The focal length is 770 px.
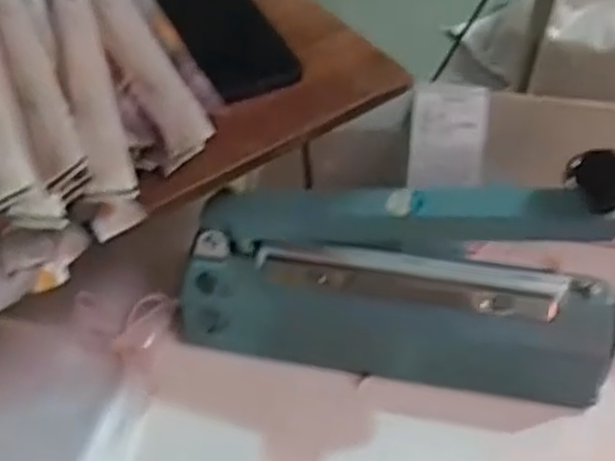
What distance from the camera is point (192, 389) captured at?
0.560 metres

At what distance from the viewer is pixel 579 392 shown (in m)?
0.544

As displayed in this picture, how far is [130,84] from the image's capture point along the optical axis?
0.510 metres

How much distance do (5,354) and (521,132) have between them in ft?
1.380

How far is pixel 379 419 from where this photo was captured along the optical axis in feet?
1.826

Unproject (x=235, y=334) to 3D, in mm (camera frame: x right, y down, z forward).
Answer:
(-54, 78, 573)

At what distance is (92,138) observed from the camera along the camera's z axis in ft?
1.493

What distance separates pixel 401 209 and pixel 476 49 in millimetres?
1304

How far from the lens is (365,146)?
65.5cm

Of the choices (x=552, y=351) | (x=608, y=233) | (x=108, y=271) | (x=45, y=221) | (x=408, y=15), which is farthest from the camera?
(x=408, y=15)

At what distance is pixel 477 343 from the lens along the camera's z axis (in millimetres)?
552

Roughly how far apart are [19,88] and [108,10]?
4.82 inches

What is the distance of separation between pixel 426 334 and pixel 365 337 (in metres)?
0.045

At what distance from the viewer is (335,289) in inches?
21.88

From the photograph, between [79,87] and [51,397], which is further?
[51,397]

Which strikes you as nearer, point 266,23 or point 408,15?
point 266,23

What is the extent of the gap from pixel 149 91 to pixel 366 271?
0.642ft

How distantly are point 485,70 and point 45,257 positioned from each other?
1.419 m

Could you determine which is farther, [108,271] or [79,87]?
[108,271]

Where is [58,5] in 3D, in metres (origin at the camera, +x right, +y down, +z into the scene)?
(-0.182, -0.165, 0.557)

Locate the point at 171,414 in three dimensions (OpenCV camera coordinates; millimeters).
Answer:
(-98, 131, 547)

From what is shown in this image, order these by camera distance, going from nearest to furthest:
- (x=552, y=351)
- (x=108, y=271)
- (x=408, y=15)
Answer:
1. (x=552, y=351)
2. (x=108, y=271)
3. (x=408, y=15)

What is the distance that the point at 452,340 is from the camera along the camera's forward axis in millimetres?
556
